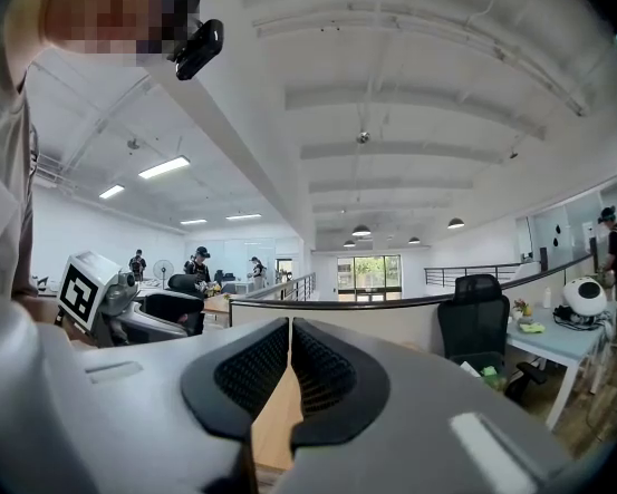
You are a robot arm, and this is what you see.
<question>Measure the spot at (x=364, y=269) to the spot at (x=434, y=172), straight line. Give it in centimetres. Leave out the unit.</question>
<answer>450.9</answer>
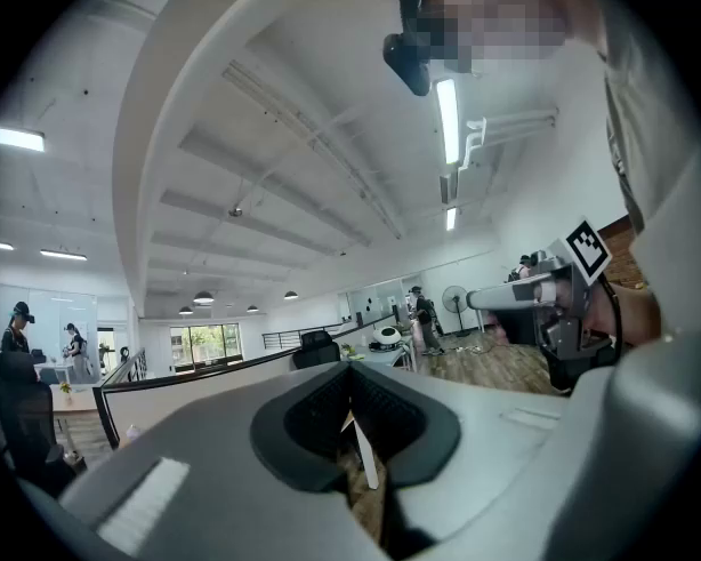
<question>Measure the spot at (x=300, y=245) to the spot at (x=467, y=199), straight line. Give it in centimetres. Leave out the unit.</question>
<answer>485.0</answer>
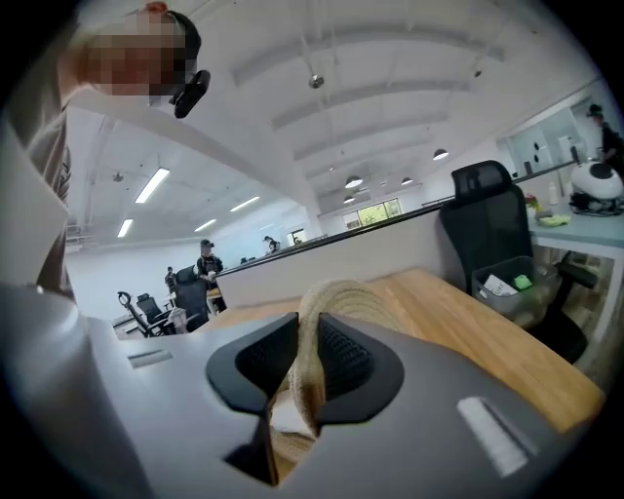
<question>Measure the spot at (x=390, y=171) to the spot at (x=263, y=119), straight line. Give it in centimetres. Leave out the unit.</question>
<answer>602.7</answer>
